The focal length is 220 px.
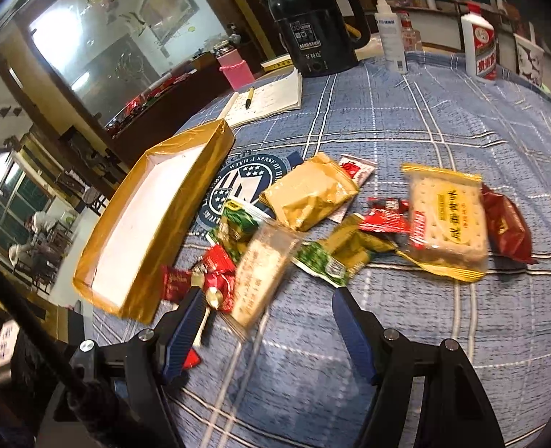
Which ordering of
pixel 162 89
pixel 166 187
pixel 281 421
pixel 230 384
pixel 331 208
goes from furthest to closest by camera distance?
pixel 162 89
pixel 166 187
pixel 331 208
pixel 230 384
pixel 281 421

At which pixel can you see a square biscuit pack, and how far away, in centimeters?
(447, 218), 12.9 centimeters

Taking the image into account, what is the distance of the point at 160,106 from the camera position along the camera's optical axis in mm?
1099

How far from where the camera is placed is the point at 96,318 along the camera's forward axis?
0.770 ft

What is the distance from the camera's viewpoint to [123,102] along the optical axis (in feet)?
3.456

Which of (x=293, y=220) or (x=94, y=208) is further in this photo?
(x=94, y=208)

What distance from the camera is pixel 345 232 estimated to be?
14.9 centimetres

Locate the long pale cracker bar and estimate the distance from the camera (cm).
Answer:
(260, 272), 16.3 cm

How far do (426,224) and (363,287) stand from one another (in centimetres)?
6.6

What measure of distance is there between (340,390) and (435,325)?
76 mm

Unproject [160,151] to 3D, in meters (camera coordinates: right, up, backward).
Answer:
(-0.243, 0.156, -0.412)

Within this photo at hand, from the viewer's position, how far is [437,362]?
0.053 metres

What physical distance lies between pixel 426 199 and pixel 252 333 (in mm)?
171

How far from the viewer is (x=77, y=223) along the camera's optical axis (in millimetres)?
3246

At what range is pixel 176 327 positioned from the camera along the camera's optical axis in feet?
0.253

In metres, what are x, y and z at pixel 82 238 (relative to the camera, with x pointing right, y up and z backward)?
(-3.130, -0.202, -2.627)

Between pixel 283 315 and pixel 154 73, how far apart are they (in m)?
1.671

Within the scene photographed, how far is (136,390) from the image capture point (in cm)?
4.3

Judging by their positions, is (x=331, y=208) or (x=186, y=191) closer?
(x=331, y=208)
